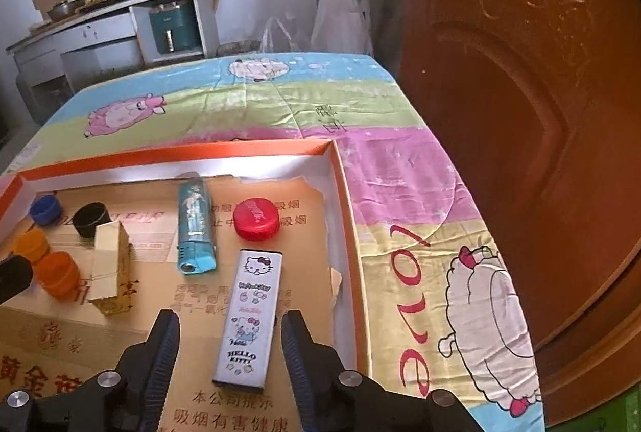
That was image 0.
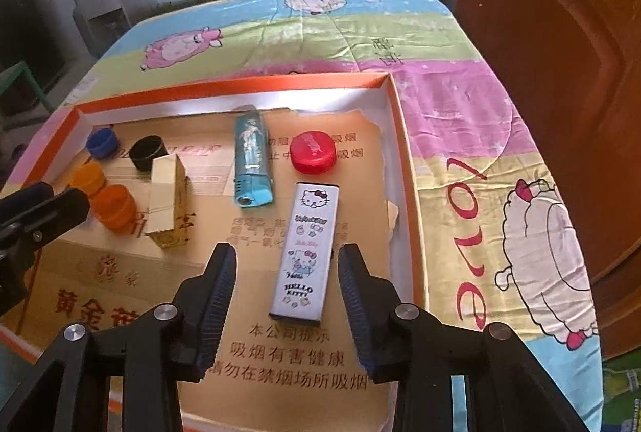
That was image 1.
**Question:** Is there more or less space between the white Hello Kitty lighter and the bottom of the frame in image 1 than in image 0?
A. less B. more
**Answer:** B

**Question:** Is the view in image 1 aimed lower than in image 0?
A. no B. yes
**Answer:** B

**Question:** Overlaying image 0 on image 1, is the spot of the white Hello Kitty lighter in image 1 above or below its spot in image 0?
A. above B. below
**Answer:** A

